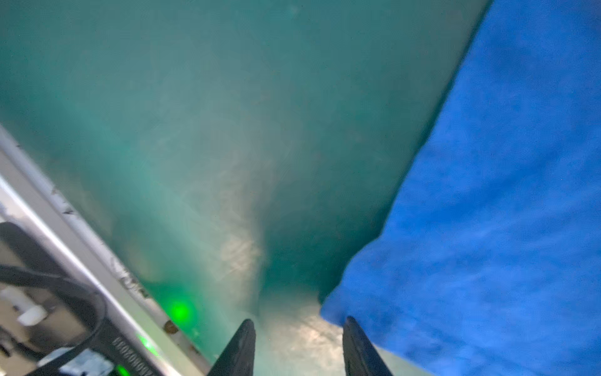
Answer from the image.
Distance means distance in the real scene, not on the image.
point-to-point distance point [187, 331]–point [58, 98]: 13 cm.
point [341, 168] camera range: 9 cm.
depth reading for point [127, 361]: 12 cm.
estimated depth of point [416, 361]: 10 cm.
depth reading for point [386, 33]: 8 cm.
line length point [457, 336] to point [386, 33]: 12 cm.
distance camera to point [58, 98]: 10 cm.
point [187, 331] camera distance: 12 cm.
